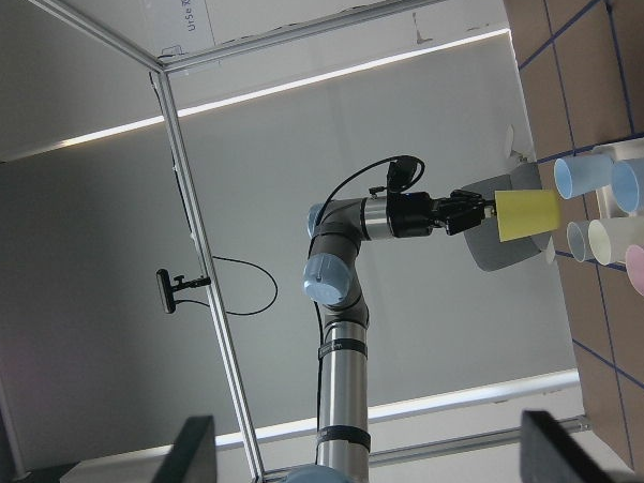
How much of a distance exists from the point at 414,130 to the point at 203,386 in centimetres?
175.6

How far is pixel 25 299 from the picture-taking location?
281.6 centimetres

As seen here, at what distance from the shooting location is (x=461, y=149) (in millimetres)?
2454

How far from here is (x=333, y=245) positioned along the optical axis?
788mm

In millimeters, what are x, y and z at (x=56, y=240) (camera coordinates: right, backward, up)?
(-1465, -2763, 6)

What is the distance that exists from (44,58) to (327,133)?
5.169 ft

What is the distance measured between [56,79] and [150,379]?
169.9 centimetres

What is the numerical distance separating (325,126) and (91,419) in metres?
2.089

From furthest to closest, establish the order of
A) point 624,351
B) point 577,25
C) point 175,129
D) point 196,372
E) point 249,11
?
point 196,372
point 249,11
point 175,129
point 624,351
point 577,25

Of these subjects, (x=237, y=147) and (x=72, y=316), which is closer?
(x=237, y=147)

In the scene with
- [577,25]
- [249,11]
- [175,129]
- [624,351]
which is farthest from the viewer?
[249,11]

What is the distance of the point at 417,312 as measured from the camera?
2.554 m

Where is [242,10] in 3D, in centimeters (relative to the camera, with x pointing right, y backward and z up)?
(-40.1, -253.6, 117.3)

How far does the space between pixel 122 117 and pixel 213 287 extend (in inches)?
65.92

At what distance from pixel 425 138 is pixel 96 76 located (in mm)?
1751

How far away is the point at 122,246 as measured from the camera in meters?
2.716

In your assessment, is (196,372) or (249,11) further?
(196,372)

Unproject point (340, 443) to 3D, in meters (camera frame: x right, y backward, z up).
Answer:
(0.025, -0.674, -0.275)

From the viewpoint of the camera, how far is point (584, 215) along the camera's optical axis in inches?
41.87

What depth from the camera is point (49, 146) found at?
8.903 feet

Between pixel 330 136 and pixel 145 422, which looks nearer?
pixel 330 136

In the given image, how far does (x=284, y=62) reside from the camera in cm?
253.9

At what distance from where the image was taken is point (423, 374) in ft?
8.462
